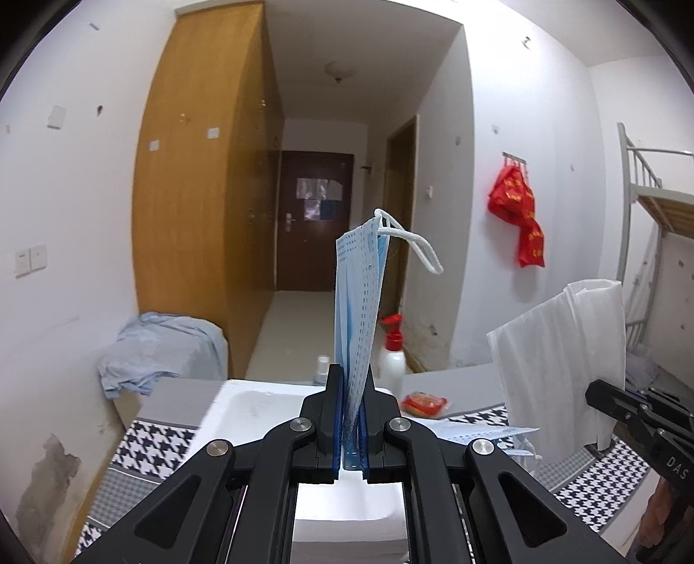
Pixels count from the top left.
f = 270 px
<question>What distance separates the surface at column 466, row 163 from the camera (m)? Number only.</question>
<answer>1.33</answer>
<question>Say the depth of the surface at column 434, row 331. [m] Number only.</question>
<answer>1.69</answer>
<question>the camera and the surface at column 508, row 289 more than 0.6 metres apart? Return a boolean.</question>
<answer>true</answer>
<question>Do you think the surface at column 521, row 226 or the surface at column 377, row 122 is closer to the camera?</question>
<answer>surface at column 521, row 226</answer>
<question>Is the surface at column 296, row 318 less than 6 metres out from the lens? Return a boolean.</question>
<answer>true</answer>
